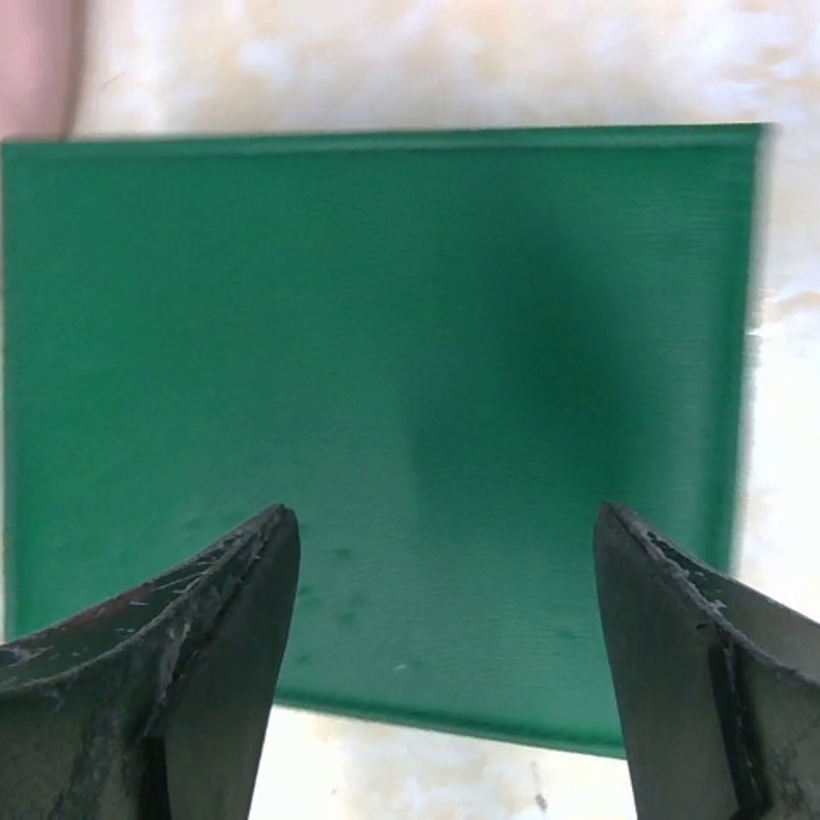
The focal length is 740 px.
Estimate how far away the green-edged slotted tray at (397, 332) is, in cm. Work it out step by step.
Physical size: about 16.7 cm
Edges: (382, 134), (385, 720)
Apparent size = sqrt((385 - 382)^2 + (720 - 134)^2) = 586 px
Distance = focal length * physical size / apparent size = 740 * 16.7 / 586 = 21.1 cm
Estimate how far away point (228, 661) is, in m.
0.101
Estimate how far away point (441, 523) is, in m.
0.206
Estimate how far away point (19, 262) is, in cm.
23.0
